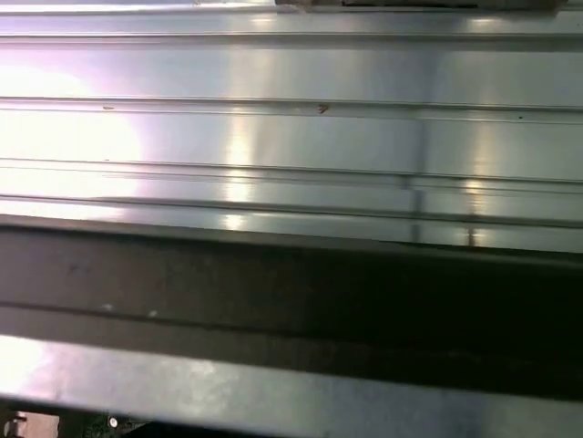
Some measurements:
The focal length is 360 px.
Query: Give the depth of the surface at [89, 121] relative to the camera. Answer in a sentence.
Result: The image puts the surface at [89, 121] at a depth of 23.5 centimetres.
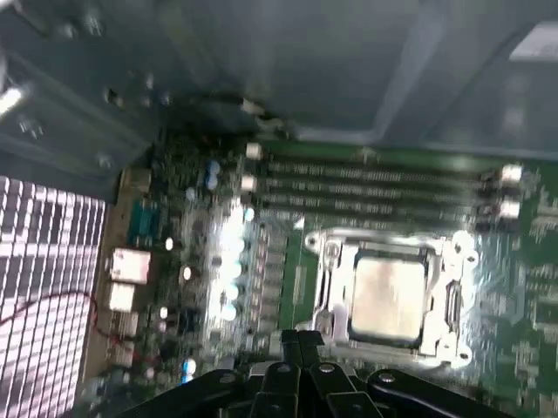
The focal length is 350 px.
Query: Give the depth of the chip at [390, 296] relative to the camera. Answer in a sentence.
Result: The image puts the chip at [390, 296] at a depth of 20.2 centimetres.
